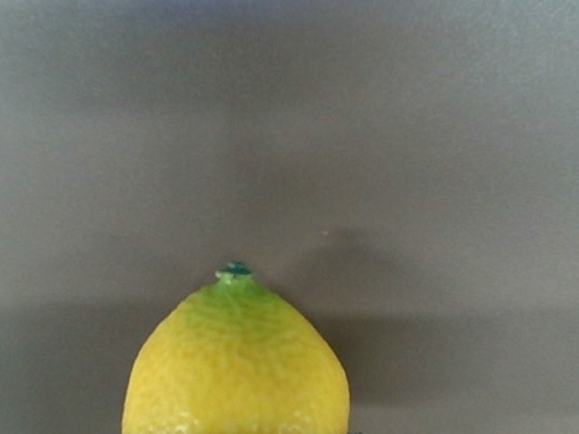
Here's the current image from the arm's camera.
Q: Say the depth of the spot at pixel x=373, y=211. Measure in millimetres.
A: 165
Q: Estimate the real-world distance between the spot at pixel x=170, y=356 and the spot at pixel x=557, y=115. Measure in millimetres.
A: 117
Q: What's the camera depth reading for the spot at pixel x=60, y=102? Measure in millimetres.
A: 166
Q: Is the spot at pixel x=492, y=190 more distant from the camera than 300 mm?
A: Nope
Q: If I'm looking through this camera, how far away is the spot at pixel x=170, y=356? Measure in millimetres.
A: 140
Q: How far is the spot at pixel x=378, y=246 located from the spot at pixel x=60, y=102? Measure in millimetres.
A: 103
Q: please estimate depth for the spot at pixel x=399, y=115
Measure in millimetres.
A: 154
